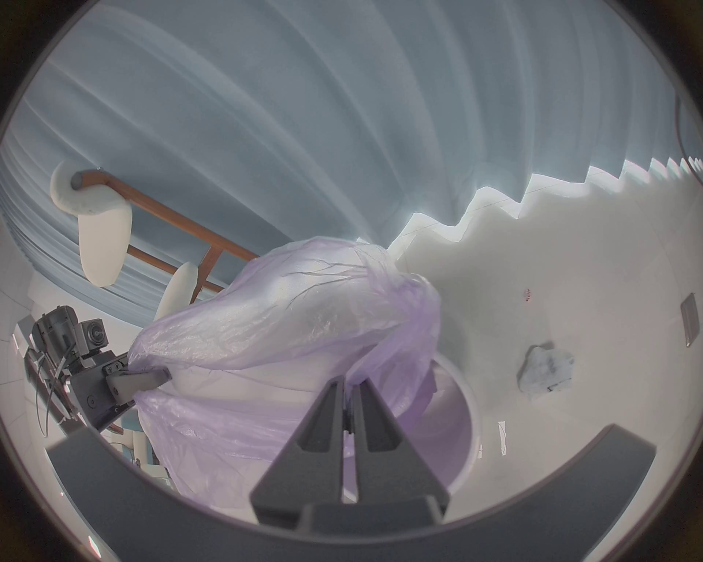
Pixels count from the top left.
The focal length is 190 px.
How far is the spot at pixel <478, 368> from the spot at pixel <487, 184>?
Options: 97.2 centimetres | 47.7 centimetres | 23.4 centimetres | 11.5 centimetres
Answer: 47.7 centimetres
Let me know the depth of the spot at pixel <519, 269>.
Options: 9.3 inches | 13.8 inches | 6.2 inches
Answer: 13.8 inches
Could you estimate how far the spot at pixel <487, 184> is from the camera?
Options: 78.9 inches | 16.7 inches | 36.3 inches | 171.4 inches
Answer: 16.7 inches
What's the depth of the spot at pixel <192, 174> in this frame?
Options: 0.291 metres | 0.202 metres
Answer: 0.291 metres
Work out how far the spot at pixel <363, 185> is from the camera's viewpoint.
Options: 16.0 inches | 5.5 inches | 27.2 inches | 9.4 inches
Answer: 16.0 inches
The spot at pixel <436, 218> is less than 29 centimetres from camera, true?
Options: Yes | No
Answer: No
